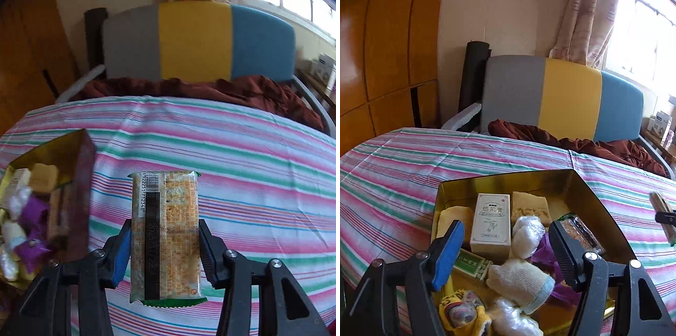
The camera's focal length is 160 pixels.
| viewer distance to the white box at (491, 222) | 8.5 in. |
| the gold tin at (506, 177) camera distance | 12.2 in. |
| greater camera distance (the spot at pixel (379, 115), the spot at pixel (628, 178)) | The spot at pixel (379, 115). |
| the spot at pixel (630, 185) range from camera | 15.5 in. |
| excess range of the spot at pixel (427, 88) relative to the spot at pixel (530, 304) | 36.7 in. |
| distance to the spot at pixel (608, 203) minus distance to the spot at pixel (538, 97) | -23.8 in. |
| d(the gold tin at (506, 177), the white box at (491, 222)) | 4.5 in. |
